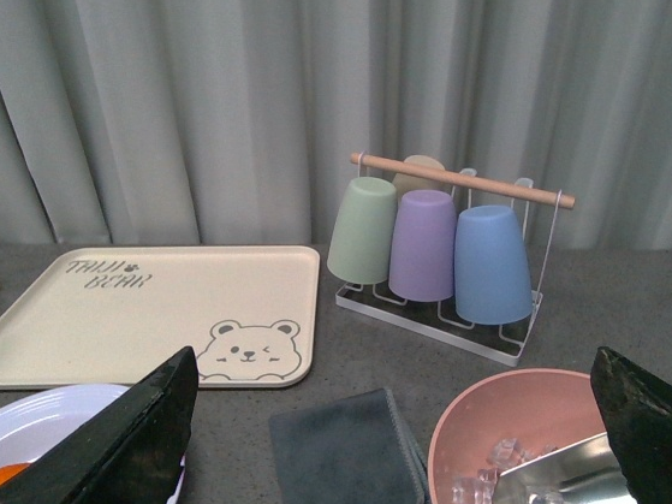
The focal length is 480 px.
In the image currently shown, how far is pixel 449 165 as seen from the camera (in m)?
0.70

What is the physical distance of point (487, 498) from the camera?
1.132 ft

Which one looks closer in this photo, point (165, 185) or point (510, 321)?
point (510, 321)

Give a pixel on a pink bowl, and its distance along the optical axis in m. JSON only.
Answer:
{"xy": [488, 419], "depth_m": 0.378}

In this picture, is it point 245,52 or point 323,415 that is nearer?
point 323,415

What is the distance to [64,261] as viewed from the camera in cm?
71.3

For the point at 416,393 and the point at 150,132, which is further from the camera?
the point at 150,132

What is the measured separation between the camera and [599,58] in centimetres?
63.5

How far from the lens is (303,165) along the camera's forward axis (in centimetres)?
70.7

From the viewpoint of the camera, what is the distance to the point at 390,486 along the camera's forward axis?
0.39 metres

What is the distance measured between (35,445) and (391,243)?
1.294 feet

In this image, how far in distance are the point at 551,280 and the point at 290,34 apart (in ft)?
1.59

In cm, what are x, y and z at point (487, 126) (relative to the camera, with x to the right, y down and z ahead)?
(22.3, -18.4, 69.8)

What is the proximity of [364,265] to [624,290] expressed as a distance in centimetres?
37.2

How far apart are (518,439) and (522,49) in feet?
1.61

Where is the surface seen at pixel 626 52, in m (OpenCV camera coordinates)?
(0.377, -0.259, 0.607)

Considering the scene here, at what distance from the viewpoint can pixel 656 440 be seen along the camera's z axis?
8.0 centimetres

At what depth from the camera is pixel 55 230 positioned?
2.475 feet
